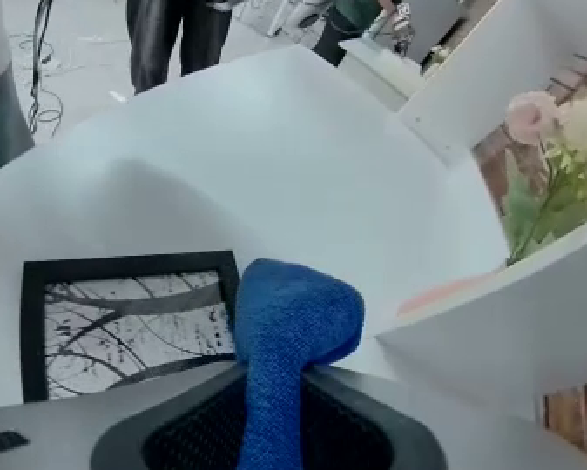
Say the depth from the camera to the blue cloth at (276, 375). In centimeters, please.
I'd estimate 9.4cm.
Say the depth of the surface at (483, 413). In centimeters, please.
I'd estimate 25.0cm.
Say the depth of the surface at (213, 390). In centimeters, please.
I'd estimate 7.6cm.
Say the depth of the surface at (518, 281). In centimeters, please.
I'd estimate 14.8cm.
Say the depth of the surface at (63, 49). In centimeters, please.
I'd estimate 122.1cm.
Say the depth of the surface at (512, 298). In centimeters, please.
I'd estimate 15.7cm.
